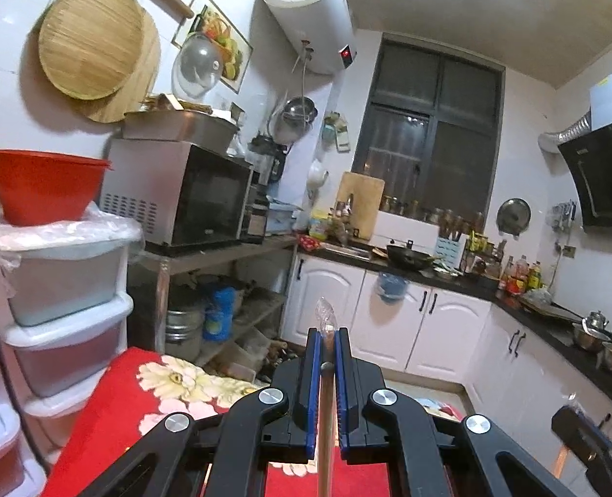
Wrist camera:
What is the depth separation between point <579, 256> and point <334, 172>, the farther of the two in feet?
Around 2.9 ft
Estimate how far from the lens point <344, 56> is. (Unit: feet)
Around 5.4 ft
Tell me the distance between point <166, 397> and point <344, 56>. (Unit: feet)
Around 6.5 ft
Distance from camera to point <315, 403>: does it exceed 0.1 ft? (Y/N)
Y
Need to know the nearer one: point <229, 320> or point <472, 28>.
Point <229, 320>
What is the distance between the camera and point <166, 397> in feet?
Around 1.4 ft
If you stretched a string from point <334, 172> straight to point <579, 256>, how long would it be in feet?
Around 6.1 ft
